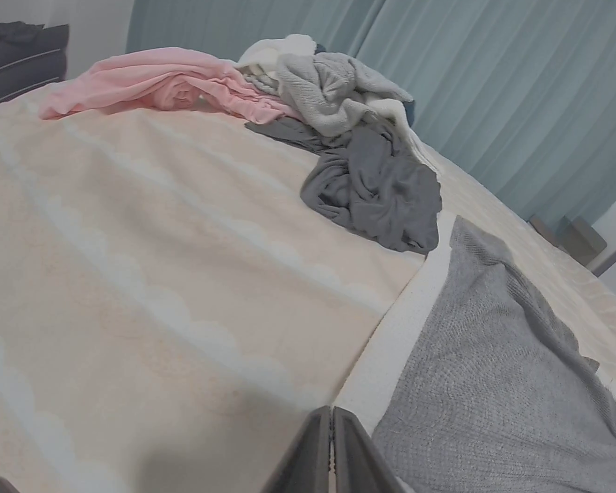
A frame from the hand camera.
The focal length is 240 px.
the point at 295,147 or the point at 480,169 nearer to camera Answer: I'd say the point at 295,147.
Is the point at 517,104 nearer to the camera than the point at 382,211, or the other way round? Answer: Looks like the point at 382,211.
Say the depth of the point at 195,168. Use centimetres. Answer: 20 cm from the camera.
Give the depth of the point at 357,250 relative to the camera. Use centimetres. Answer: It's roughly 19 cm from the lens.
